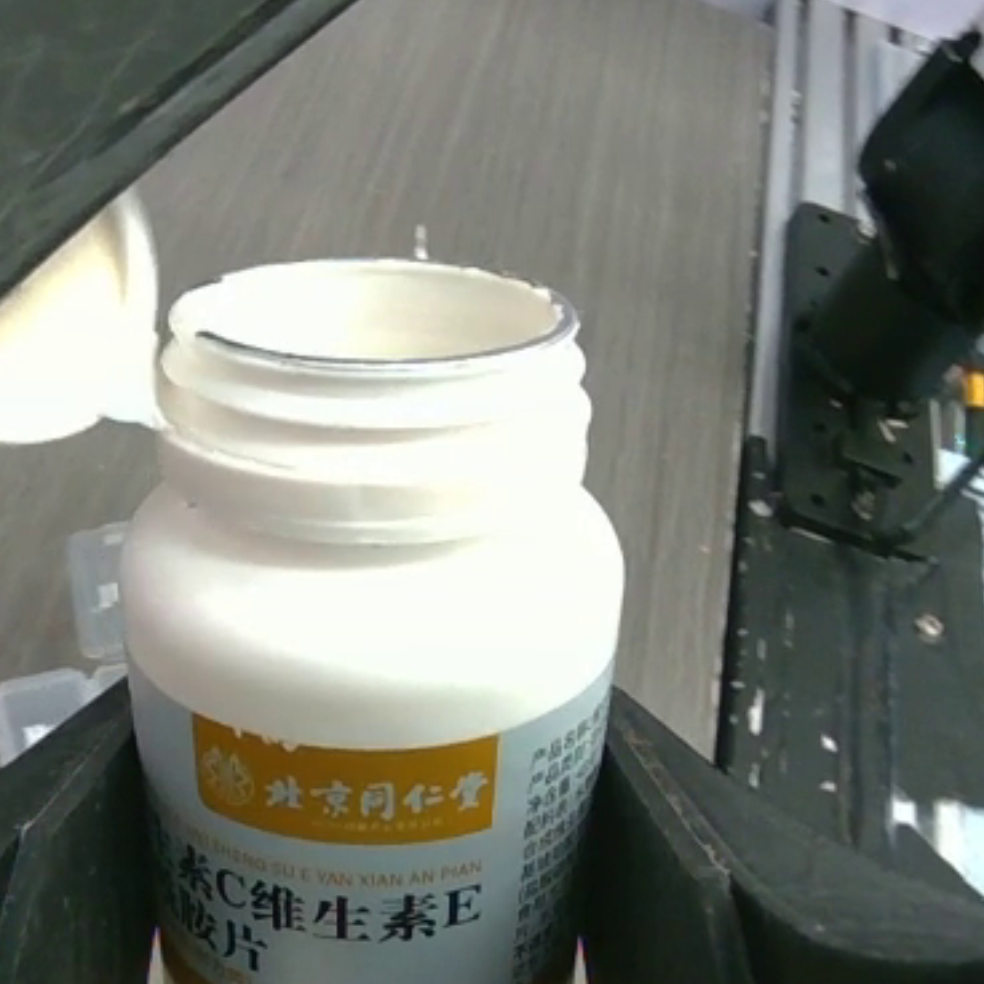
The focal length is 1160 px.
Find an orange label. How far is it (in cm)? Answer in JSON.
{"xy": [343, 792], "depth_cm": 9.9}
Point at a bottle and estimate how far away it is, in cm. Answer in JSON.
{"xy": [370, 610], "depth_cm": 9.5}
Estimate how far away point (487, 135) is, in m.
0.557
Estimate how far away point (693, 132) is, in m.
0.600
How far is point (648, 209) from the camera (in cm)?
55.6
